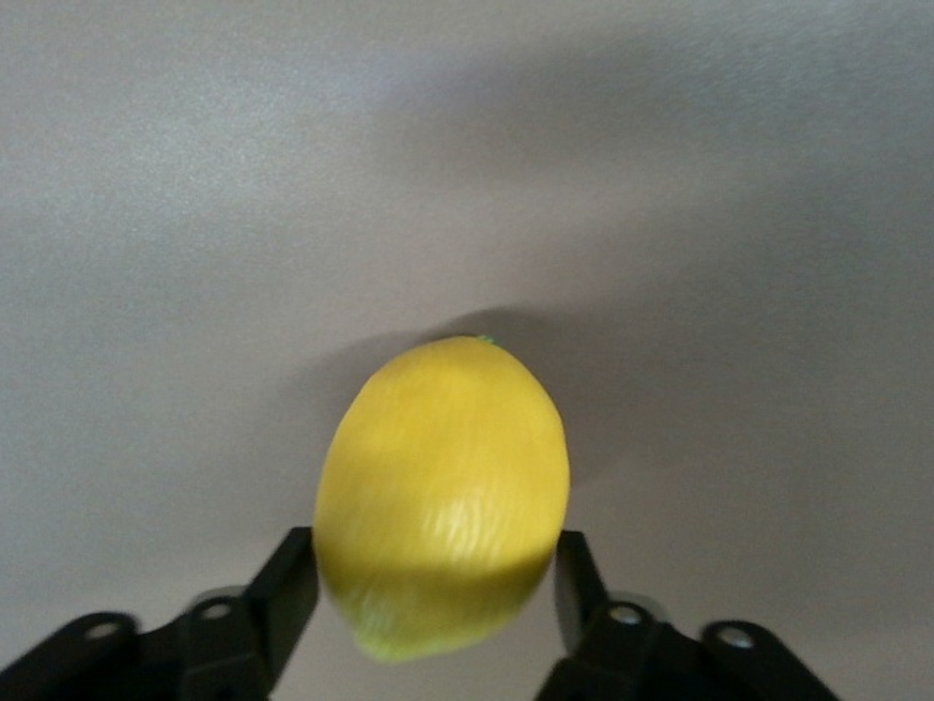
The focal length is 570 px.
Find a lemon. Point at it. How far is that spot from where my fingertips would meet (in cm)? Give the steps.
Where the fingertips would meet: pixel (436, 570), depth ≈ 16.4 cm
Lemon: pixel (440, 510), depth ≈ 12.5 cm
Forward = object depth - fingertip depth = 12.5 - 16.4 = -3.9 cm
Right of the fingertips ≈ 0.3 cm
Down from the fingertips ≈ -2.8 cm
Straight-line distance = sqrt(forward^2 + right^2 + down^2) = sqrt((-3.9)^2 + 0.3^2 + (-2.8)^2) = 4.8 cm
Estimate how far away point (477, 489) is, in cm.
12.8
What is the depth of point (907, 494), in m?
0.198
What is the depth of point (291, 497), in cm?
20.0
